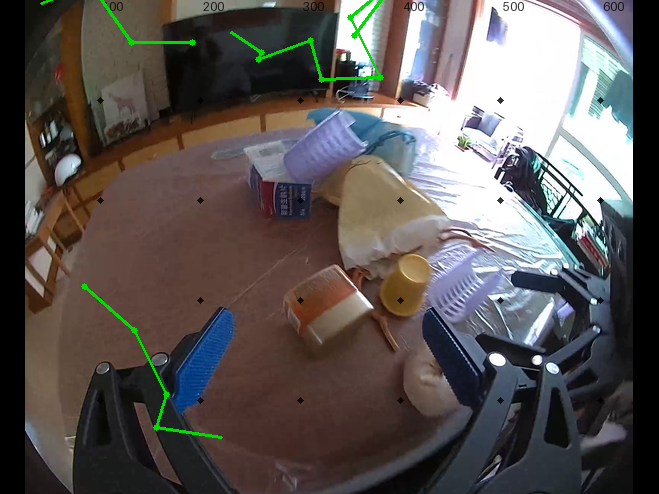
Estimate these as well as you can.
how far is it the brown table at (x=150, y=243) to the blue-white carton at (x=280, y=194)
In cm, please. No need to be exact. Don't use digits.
Fourteen centimetres
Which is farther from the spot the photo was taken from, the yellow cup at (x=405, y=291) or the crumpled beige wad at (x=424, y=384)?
The yellow cup
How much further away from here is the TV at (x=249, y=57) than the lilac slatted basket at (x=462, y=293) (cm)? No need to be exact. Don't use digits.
Ninety-six centimetres
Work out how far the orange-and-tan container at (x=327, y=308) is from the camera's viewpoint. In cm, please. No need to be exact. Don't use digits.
Twelve centimetres
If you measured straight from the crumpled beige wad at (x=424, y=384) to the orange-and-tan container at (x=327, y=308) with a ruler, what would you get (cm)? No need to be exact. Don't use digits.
Eight centimetres
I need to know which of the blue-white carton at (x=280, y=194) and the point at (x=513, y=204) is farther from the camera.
The point at (x=513, y=204)
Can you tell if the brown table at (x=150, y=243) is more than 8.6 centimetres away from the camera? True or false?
True
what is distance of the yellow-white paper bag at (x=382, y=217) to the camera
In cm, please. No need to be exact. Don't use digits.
Eighteen centimetres
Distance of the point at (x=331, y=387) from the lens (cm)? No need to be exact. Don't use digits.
Thirteen centimetres
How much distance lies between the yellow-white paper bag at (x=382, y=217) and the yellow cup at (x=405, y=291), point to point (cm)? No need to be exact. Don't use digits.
Seven centimetres
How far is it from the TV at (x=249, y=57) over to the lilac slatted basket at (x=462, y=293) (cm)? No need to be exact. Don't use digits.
One hundred seventy-nine centimetres
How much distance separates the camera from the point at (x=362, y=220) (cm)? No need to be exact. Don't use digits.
Eighteen centimetres
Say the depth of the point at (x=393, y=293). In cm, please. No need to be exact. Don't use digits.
Fifteen centimetres
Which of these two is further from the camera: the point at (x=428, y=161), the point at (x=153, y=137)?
The point at (x=153, y=137)
